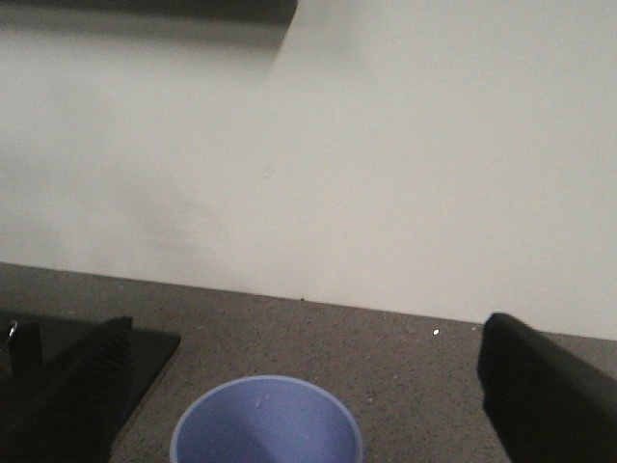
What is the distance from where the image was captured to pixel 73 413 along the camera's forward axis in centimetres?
8.7

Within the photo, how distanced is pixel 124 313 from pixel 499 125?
0.42m

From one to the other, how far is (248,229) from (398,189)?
17.2 centimetres

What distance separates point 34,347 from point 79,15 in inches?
12.46

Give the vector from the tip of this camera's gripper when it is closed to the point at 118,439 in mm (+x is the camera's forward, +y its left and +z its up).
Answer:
(219, 138, -122)

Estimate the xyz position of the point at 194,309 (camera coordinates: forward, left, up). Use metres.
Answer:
(0.502, 0.125, -0.093)

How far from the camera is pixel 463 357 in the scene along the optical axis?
1.490 ft

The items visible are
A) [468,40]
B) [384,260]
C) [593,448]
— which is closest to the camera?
[593,448]

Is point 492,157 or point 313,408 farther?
point 492,157

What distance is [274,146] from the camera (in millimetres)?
497

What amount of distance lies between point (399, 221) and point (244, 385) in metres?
0.31

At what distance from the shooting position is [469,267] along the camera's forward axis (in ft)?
1.73

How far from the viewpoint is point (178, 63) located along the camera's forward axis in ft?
1.56

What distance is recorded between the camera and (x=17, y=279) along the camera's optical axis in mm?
540

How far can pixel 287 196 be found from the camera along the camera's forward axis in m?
0.52

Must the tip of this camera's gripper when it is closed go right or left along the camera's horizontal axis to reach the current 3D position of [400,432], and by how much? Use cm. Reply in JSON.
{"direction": "right", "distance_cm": 6.6}

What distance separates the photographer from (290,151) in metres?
0.50

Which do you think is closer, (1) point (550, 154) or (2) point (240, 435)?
(2) point (240, 435)

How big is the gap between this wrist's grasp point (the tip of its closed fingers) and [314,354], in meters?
0.34

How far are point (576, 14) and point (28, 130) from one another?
55.7 cm

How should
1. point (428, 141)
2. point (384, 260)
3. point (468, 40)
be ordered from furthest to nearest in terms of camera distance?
point (384, 260) → point (428, 141) → point (468, 40)

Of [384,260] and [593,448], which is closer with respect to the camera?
[593,448]

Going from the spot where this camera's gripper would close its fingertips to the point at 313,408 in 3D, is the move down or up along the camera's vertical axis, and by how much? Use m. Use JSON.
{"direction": "down", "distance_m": 0.066}

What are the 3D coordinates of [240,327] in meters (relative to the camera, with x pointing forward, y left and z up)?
(0.478, 0.073, -0.107)

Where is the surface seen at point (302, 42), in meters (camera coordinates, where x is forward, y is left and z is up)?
(0.460, 0.010, 0.173)

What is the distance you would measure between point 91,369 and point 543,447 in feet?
0.29

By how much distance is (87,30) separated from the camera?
47.1cm
